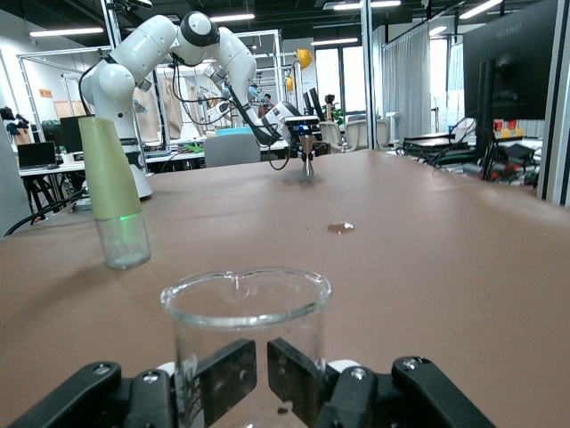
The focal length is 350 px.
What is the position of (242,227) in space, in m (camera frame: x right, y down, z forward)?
(-0.091, 0.026, 0.711)

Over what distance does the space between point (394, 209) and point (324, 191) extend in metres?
0.269

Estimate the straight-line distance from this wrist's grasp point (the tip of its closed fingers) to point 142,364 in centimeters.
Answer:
21.9

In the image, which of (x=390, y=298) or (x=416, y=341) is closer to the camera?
(x=416, y=341)

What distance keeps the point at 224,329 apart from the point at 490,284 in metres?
0.398

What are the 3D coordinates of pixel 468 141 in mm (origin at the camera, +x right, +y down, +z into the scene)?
(738, -301, 1391)

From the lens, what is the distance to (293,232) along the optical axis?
2.125 ft

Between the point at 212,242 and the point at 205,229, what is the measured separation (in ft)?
0.313

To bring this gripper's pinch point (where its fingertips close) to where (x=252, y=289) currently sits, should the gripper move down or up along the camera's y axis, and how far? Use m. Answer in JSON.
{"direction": "up", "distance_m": 0.029}

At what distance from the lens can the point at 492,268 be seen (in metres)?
0.432

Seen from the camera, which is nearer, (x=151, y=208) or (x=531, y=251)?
(x=531, y=251)

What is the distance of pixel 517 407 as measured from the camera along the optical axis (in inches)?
9.40

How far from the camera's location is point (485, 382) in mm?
263

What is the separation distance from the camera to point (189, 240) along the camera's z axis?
66.1 centimetres

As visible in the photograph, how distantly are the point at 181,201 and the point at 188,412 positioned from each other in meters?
0.983

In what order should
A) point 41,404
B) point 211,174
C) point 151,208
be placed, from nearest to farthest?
point 41,404, point 151,208, point 211,174

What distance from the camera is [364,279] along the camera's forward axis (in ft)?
1.455

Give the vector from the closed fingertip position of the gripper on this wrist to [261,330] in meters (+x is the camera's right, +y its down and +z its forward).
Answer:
(0.004, -0.028, -0.068)

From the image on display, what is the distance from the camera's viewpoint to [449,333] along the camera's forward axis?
1.060 feet

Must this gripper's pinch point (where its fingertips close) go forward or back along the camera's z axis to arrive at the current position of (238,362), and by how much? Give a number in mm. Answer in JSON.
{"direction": "back", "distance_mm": 68}

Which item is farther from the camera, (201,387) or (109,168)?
(109,168)

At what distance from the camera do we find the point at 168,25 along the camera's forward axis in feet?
3.539

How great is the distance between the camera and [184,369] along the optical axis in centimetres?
10.1

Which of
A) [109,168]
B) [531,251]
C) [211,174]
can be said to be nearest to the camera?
[531,251]

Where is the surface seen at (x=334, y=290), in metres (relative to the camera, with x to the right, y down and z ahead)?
(0.058, 0.092, 0.423)

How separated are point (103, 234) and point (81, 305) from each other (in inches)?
5.13

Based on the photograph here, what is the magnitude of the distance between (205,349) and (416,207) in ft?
2.281
